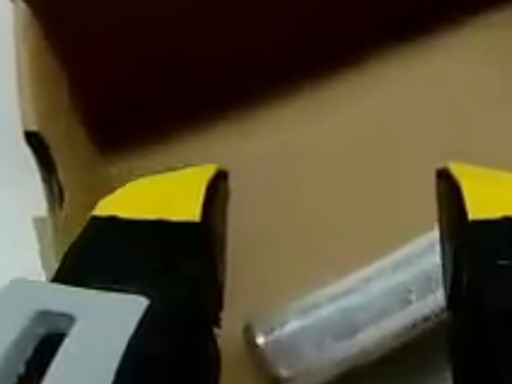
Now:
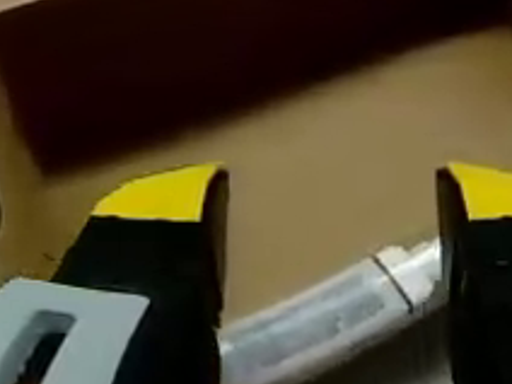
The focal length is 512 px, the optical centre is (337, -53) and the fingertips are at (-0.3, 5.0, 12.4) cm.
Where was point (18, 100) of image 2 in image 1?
[73, 78]
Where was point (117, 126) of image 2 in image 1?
[174, 102]
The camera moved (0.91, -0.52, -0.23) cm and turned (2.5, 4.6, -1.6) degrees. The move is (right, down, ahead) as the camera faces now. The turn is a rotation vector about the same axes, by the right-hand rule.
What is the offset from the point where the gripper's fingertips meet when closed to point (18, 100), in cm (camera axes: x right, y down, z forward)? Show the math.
Match in image 1: (73, 78)
Lens distortion: too large to triangulate
Depth by eye: about 18.4 cm
Right of the camera: about -13.9 cm
Down from the camera: about 6.7 cm
From the fingertips = (right, down, depth) - fingertips = (-13.9, 6.7, 18.4) - (-0.3, 5.0, 12.4) = (-13.6, 1.7, 6.0) cm
Between the fingers? no
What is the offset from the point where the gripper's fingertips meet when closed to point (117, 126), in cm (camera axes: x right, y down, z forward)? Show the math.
Match in image 1: (174, 102)
Lens distortion: too large to triangulate
Depth by eye: about 22.3 cm
Right of the camera: about -10.8 cm
Down from the camera: about 8.8 cm
From the fingertips = (right, down, depth) - fingertips = (-10.8, 8.8, 22.3) - (-0.3, 5.0, 12.4) = (-10.5, 3.8, 9.9) cm
Between the fingers? no
